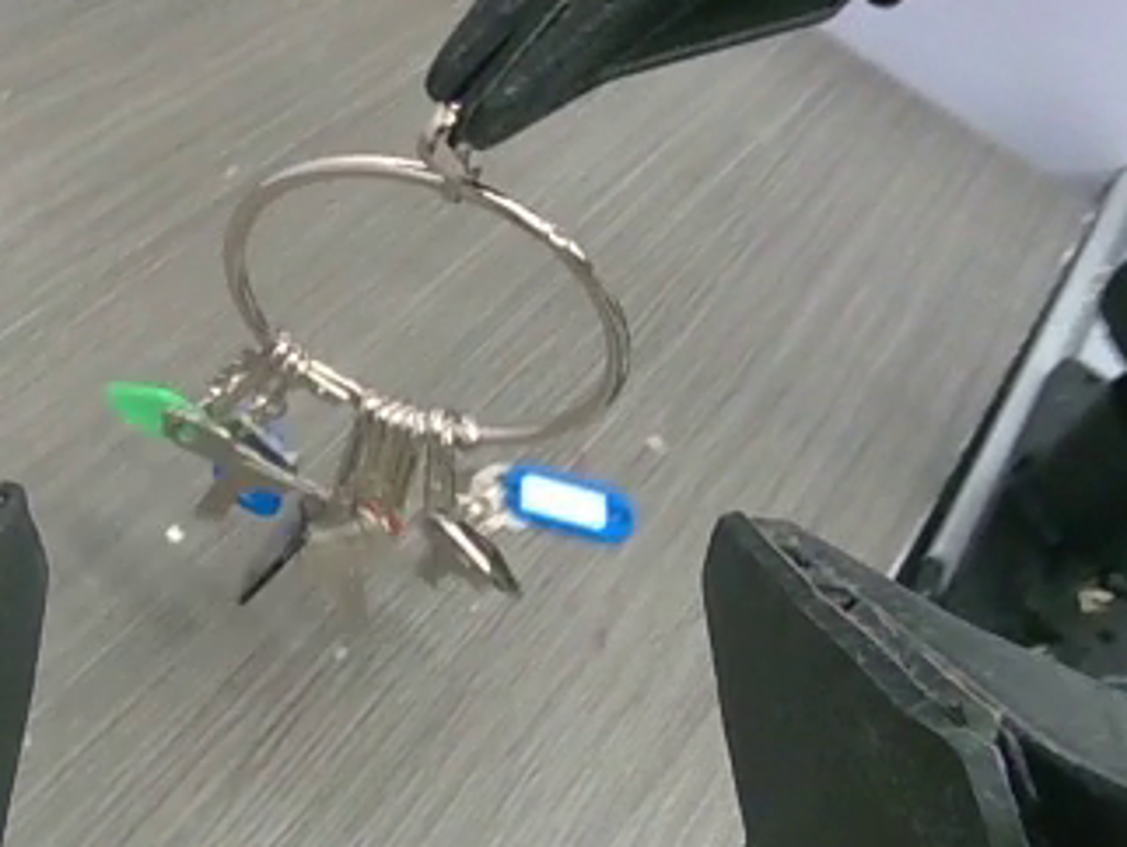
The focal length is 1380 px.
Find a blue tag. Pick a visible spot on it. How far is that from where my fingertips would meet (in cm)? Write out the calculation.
Where the fingertips would meet: pixel (381, 544), depth ~ 14.9 cm
Blue tag: pixel (561, 505), depth ~ 47.0 cm
Forward = object depth - fingertip depth = 47.0 - 14.9 = 32.1 cm
Right of the fingertips ~ 5.4 cm
Down from the fingertips ~ 2.6 cm
Total distance = sqrt(forward**2 + right**2 + down**2) = sqrt(32.1**2 + 5.4**2 + 2.6**2) = 32.7 cm
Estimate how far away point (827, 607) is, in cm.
10.9
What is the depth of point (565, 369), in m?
0.519
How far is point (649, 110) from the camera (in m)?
0.655
